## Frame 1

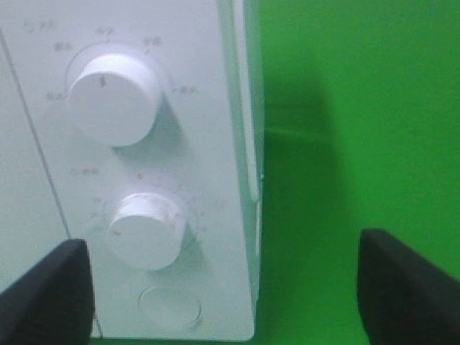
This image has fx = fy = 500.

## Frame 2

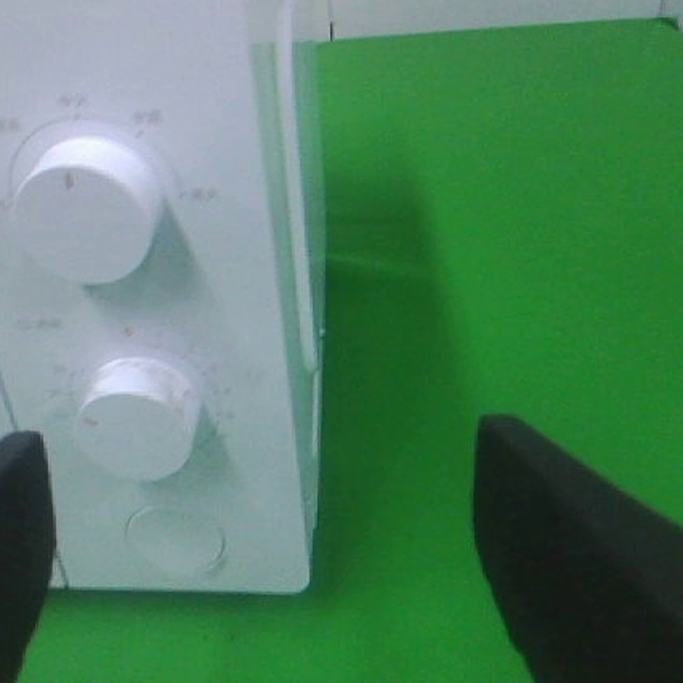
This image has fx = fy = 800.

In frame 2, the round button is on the left.
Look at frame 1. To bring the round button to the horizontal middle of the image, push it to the right.
